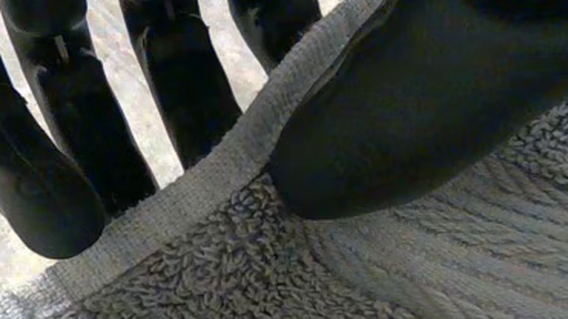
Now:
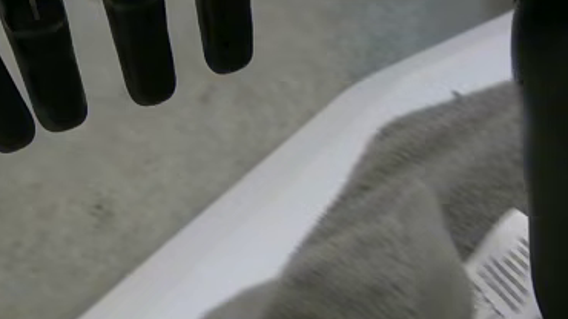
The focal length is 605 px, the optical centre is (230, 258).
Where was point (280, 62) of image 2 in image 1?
out of view
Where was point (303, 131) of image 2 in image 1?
out of view
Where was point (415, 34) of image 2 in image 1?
out of view
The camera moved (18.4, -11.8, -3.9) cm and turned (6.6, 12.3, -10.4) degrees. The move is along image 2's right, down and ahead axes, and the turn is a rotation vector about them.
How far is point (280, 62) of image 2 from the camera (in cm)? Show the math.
In image 1: out of view, so can't triangulate
Depth ≈ 81.5 cm
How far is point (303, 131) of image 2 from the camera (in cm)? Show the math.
In image 1: out of view, so can't triangulate
Depth ≈ 78.2 cm
